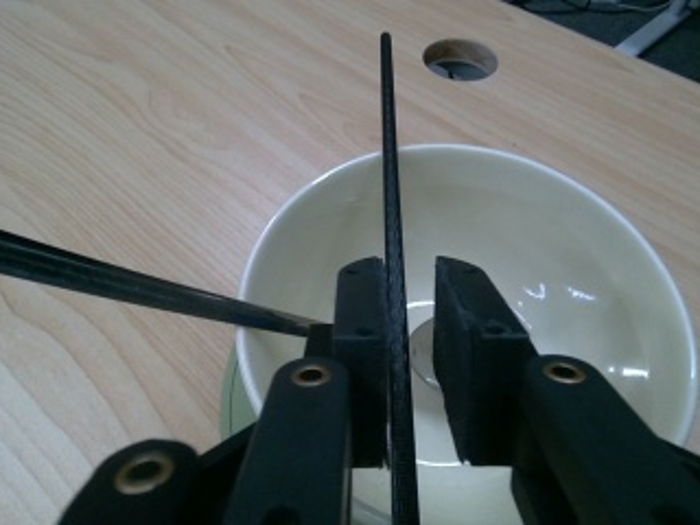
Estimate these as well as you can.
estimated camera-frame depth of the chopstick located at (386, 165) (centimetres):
15.3
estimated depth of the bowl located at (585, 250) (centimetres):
15.4
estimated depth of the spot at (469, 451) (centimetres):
7.8
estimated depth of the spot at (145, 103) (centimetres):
28.9
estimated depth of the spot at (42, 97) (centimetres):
29.3
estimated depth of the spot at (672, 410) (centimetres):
11.3
